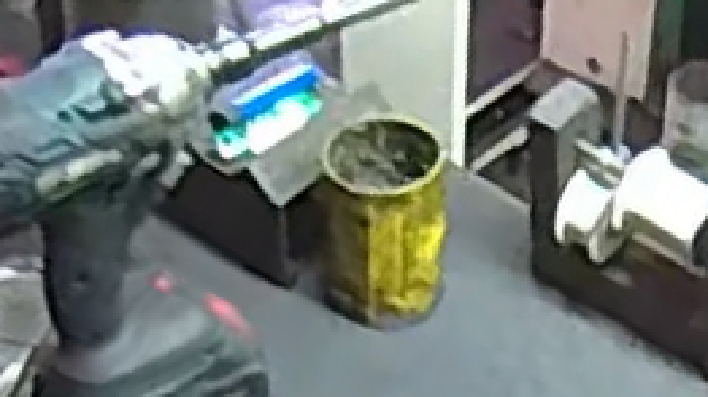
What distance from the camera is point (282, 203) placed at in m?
1.062

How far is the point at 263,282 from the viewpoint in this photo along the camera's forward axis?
112.0cm

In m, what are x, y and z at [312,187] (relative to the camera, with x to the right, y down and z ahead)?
(-0.026, -0.007, 1.074)

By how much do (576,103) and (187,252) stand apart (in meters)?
0.290

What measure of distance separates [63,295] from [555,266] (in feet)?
1.088

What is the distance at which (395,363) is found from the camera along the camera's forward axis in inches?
41.30

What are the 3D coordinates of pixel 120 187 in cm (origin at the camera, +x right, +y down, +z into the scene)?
(-11.2, -0.5, 81.5)

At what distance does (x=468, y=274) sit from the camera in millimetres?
1094

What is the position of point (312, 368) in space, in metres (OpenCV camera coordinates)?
(-0.026, 0.107, 1.050)

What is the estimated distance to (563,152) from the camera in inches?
39.33

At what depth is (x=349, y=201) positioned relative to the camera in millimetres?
1014

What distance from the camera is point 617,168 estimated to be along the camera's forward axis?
3.272 ft

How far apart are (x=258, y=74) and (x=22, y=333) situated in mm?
228

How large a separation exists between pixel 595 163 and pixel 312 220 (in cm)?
20.0

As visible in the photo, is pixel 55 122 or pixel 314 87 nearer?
pixel 55 122

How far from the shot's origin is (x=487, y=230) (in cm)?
112.5

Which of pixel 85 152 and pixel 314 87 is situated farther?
pixel 314 87

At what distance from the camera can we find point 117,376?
875 millimetres

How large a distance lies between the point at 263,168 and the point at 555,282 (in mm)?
198

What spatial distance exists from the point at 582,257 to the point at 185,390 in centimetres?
26.6
